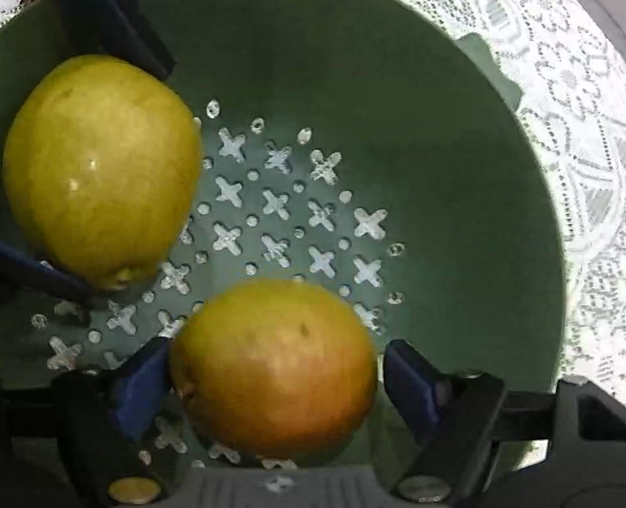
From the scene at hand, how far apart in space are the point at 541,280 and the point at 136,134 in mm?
132

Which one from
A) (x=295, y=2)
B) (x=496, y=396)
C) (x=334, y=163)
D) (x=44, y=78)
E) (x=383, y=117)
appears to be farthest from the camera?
(x=334, y=163)

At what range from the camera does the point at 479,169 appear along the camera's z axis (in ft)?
0.56

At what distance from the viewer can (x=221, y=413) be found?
11.9cm

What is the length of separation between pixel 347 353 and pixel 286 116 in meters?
0.12

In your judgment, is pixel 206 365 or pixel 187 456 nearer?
pixel 206 365

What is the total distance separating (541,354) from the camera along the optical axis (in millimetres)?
144

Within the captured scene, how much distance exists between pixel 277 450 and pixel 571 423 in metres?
0.08

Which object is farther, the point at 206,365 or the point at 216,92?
the point at 216,92

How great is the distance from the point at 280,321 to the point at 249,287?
1.8cm

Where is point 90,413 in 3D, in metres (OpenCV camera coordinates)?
(-0.038, 0.028, 0.077)

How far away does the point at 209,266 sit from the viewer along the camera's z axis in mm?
195

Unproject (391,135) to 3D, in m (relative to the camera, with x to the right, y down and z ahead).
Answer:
(0.032, -0.047, 0.192)

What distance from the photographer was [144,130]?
0.11m

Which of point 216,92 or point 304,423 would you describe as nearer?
point 304,423

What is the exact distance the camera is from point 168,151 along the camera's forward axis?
4.75 inches

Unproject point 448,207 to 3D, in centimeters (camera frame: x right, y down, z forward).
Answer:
(5.3, -1.8, 18.6)

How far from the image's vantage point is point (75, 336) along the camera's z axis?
0.560 feet

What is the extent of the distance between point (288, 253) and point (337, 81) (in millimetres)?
74

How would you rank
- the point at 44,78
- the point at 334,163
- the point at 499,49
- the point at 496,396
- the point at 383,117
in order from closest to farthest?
the point at 496,396
the point at 44,78
the point at 383,117
the point at 334,163
the point at 499,49

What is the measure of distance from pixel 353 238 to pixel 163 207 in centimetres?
10.9

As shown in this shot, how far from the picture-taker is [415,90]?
0.564ft

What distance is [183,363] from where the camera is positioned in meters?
0.12
